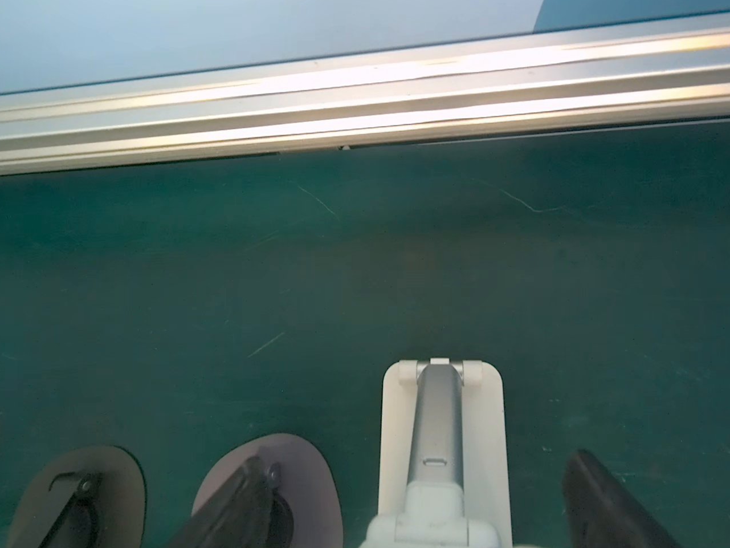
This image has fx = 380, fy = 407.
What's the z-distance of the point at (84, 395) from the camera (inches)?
10.7 in
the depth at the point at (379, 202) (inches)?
10.5 in
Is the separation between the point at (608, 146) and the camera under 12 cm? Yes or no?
No
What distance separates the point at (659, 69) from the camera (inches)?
6.2 in
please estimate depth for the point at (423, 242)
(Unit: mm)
249 mm
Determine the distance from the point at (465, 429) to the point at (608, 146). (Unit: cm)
19.6 cm
